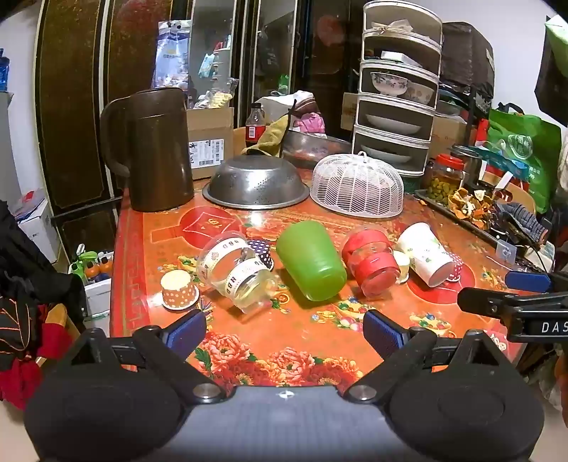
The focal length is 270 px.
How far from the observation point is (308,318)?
30.2cm

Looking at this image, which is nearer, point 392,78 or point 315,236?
point 315,236

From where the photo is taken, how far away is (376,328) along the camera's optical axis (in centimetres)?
12.1

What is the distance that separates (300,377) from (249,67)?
1.265 meters

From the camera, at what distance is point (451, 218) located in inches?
23.12

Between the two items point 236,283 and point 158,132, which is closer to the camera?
point 236,283

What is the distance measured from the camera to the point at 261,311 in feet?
1.008

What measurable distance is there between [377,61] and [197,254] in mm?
644

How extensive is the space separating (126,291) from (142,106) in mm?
362

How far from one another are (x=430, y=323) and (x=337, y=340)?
134mm

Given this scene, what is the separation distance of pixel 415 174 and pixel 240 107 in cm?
84.7

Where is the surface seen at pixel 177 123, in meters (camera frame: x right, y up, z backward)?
(-0.226, 0.271, -0.480)

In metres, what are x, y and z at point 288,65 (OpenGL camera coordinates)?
(0.024, 0.944, -1.101)

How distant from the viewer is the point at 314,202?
595 millimetres

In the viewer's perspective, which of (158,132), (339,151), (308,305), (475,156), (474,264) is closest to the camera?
(308,305)

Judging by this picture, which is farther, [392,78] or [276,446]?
[392,78]

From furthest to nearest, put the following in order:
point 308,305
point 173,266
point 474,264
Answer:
point 474,264
point 173,266
point 308,305

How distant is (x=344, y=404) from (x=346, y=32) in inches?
69.76

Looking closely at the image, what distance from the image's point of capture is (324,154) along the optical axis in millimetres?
790

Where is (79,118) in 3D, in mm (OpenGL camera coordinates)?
(-836, 543, -732)

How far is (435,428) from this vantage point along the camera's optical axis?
1.59 inches

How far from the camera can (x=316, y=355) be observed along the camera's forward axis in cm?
25.9

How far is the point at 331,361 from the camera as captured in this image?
0.252 metres
